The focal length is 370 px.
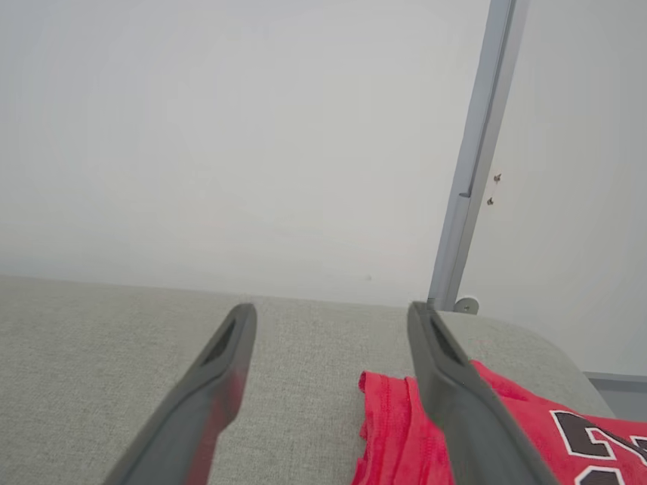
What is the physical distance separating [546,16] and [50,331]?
0.661 metres

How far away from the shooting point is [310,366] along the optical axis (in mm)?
332

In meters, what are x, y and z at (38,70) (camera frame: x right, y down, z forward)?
(-0.372, -0.225, 0.480)

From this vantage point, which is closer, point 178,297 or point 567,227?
point 178,297

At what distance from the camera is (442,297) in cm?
64.4

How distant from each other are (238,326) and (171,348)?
10.99 inches

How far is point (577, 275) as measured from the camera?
2.075ft

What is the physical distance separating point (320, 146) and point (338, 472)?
1.318 feet

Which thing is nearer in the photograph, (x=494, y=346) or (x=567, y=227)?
(x=494, y=346)

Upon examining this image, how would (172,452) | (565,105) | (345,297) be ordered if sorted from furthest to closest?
(345,297)
(565,105)
(172,452)

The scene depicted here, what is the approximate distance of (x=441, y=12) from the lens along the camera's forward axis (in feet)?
1.477

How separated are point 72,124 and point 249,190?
0.258 metres

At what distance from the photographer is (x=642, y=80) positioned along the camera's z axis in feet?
1.626

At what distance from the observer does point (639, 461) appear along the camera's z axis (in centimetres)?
22.9

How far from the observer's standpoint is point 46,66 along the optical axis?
0.479 metres

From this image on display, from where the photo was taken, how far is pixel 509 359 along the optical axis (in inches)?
14.98

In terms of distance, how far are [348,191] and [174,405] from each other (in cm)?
49.7

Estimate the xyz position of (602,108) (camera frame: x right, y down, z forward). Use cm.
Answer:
(38.7, -18.7, 51.3)

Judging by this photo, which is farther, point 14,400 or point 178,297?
point 178,297

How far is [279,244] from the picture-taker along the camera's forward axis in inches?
23.35

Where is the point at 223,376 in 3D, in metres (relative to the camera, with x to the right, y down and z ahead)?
(-0.022, 0.030, 0.083)

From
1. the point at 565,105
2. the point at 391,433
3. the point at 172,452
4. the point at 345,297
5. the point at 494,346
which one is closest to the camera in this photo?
the point at 172,452

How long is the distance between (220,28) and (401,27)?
22.2 cm
